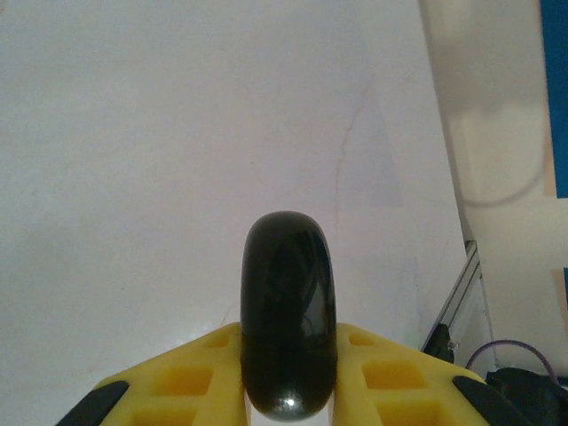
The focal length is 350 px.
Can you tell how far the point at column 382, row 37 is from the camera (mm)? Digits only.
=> 401
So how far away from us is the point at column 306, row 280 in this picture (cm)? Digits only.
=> 6.9
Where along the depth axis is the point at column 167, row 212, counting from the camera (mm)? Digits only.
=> 200
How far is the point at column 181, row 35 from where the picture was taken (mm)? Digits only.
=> 211
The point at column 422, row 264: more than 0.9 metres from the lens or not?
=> no
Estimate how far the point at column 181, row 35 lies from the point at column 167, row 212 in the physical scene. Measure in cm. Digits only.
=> 10.9
